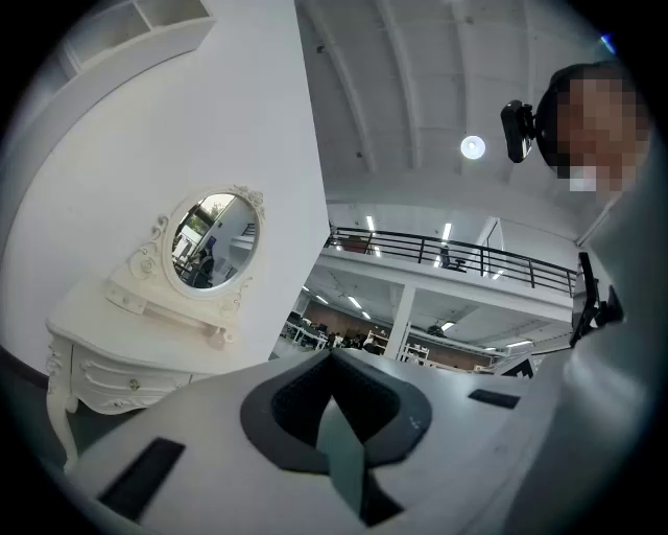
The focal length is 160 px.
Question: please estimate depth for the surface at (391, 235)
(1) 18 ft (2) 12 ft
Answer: (2) 12 ft

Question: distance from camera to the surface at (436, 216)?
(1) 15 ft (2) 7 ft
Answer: (1) 15 ft

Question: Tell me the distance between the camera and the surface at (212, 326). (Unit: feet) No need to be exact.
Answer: 2 ft

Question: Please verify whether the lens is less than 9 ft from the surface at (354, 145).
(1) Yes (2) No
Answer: (2) No

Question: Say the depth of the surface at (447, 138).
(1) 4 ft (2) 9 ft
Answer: (2) 9 ft

